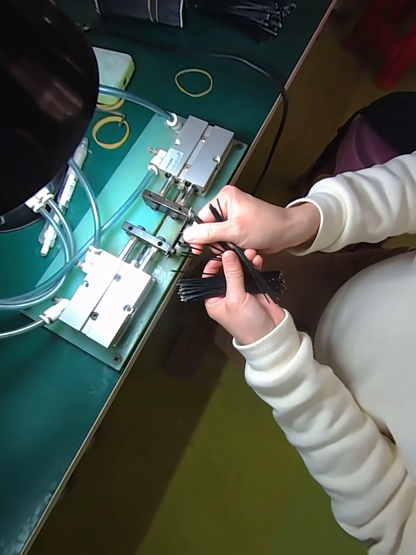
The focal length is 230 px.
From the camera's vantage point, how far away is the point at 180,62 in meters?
0.306

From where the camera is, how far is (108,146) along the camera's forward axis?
281mm

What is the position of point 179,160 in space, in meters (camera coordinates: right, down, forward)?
(-0.030, -0.122, 0.241)

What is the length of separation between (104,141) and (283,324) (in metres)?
0.299

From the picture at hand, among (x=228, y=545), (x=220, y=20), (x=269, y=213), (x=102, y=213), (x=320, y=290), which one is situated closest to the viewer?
(x=269, y=213)

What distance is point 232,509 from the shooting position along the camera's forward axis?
1.115m

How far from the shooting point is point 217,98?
295 millimetres

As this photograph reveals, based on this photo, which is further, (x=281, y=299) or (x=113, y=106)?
(x=281, y=299)

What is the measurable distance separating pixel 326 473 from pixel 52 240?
1.192 ft

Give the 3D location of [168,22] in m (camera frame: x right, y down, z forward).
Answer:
(-0.055, -0.354, 0.319)

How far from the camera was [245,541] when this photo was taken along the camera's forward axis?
1034mm

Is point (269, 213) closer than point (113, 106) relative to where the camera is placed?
Yes

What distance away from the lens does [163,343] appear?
3.401ft

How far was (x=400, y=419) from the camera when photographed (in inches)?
7.52

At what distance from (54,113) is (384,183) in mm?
293

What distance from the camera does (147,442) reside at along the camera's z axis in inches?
40.36

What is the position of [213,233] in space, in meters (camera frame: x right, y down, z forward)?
(0.005, -0.041, 0.215)

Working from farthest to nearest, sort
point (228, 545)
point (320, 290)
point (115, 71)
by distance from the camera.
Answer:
point (228, 545), point (320, 290), point (115, 71)

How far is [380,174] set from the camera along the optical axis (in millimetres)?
250

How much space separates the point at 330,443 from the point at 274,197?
98.8 cm

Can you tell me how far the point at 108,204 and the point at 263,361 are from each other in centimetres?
22.7

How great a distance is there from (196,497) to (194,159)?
1460mm

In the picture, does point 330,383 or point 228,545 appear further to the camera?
point 228,545
